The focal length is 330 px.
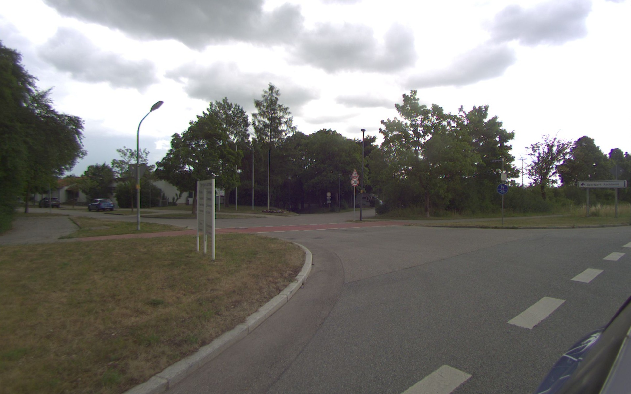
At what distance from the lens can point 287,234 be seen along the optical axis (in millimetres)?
13161

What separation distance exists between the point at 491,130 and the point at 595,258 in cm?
2500

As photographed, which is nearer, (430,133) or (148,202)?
(430,133)

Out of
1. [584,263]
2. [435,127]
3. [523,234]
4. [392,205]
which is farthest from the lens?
[392,205]

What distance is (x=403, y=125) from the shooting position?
25880 mm

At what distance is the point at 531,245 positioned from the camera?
9633 mm

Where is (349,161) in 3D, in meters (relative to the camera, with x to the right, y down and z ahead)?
(5.48, -4.32, 46.52)

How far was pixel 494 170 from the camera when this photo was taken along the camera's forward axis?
29.3 metres

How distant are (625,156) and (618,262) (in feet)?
206

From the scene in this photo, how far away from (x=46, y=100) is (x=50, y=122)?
1193mm

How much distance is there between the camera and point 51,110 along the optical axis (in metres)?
15.7

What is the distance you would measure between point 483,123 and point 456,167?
21.9 ft

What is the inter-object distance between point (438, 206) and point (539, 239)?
1734 centimetres

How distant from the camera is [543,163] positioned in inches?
1414

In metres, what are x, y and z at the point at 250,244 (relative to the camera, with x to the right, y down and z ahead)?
(-1.78, 1.45, 9.67)

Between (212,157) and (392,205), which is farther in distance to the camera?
(392,205)

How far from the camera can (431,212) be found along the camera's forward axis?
27365 millimetres

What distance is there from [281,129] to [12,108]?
28.1 meters

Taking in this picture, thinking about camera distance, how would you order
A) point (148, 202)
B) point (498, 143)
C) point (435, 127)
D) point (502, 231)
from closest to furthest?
point (502, 231), point (435, 127), point (498, 143), point (148, 202)

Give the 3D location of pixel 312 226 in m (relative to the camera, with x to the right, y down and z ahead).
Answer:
(0.08, 1.70, 17.56)

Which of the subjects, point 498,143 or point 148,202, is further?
point 148,202

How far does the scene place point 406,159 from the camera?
1135 inches

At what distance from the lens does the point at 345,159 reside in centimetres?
4670
